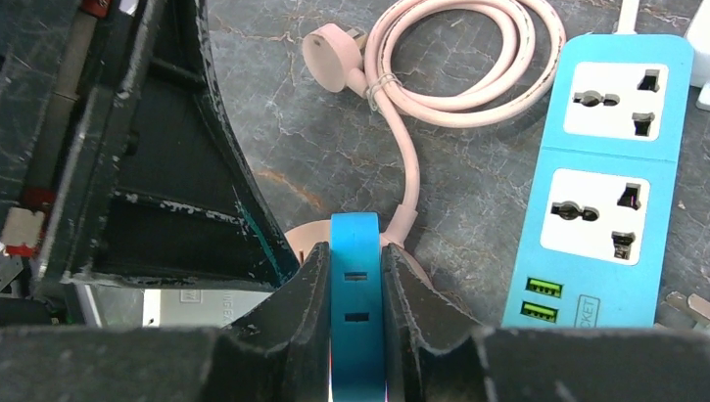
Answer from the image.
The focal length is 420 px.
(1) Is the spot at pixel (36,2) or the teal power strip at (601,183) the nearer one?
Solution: The spot at pixel (36,2) is closest.
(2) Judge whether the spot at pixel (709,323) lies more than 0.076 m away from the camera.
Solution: Yes.
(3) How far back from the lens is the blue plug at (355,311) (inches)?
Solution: Estimated at 4.9 in.
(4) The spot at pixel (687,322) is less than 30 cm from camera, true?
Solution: Yes.
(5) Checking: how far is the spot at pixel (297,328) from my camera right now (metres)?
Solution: It's about 0.077 m away.
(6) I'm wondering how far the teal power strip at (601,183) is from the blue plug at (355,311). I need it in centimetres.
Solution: Just about 10.9 cm.
